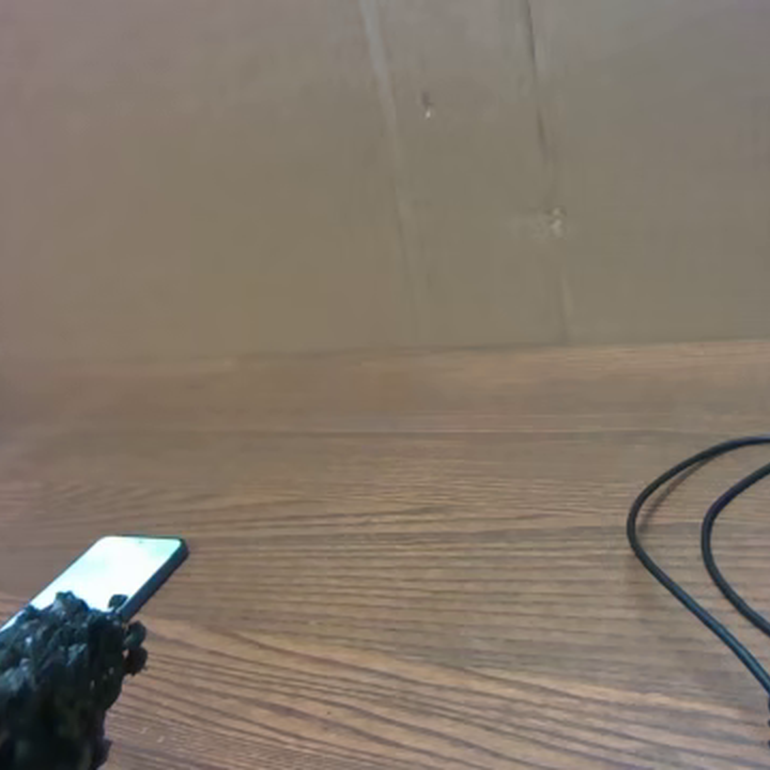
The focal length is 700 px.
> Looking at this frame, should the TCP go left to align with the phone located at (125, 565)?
yes
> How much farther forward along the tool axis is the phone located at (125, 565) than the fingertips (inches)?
around 11.1 inches
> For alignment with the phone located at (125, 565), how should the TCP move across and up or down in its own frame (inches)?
8.5 inches to the left, 8.7 inches down
